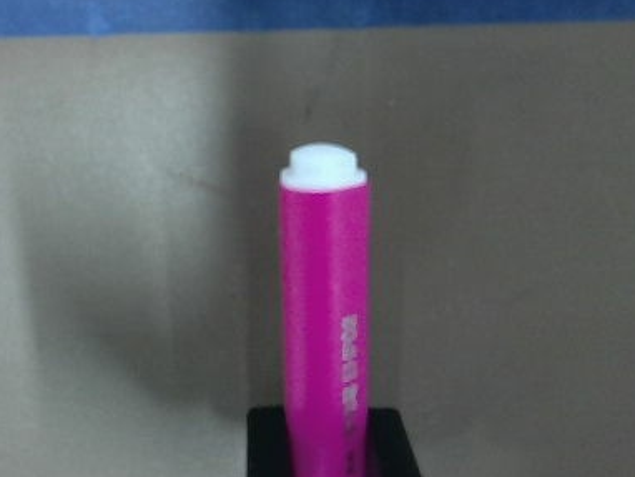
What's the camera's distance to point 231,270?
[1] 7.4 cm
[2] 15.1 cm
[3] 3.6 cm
[2]
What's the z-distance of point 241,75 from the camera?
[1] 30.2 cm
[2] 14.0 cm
[2]
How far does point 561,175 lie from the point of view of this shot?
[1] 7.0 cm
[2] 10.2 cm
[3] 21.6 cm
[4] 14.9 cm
[4]
